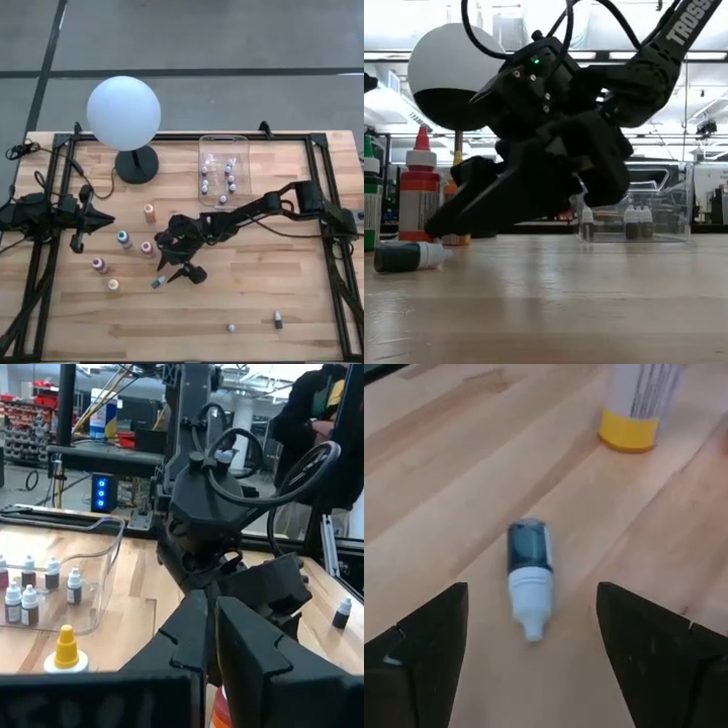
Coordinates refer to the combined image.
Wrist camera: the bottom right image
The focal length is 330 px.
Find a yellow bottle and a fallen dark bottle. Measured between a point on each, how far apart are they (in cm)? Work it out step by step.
Yellow bottle: pixel (636, 405), depth ≈ 16.9 cm
Fallen dark bottle: pixel (529, 575), depth ≈ 12.4 cm
Offset across the image ≈ 10.2 cm
Depth offset = 16.9 - 12.4 = 4.5 cm
Straight-line distance = √(offset across the image² + depth offset²) = √(10.2² + 4.5²) = 11.1 cm
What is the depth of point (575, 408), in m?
0.223
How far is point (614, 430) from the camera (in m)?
0.185
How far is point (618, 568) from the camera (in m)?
0.143
